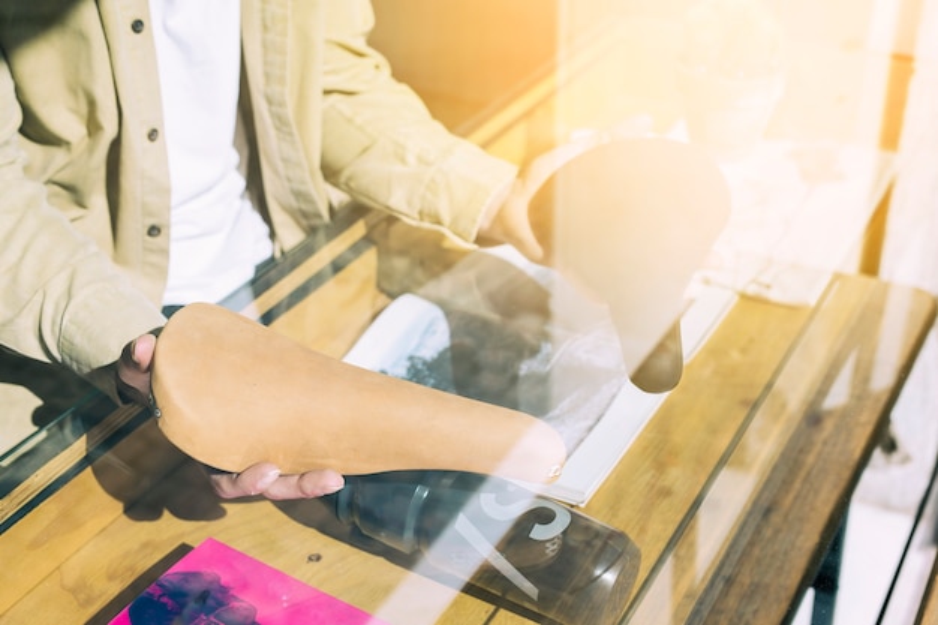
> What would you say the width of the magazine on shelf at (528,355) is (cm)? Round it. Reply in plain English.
Looks like 22 cm.
